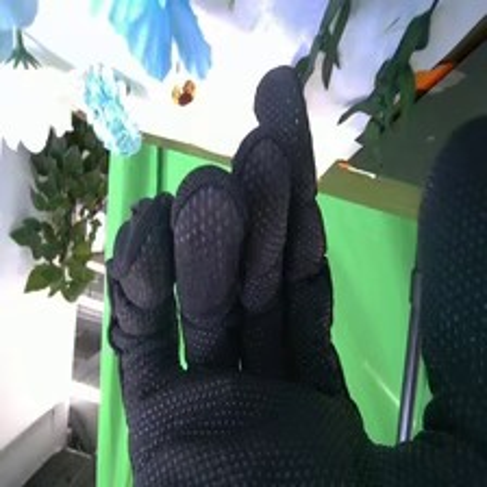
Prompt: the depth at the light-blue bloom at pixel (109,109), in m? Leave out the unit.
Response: 0.179

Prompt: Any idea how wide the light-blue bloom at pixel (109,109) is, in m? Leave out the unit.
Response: 0.026

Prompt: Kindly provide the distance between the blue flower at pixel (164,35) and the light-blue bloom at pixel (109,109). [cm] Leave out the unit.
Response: 13.1

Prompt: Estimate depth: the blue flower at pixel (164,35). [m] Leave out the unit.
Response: 0.074

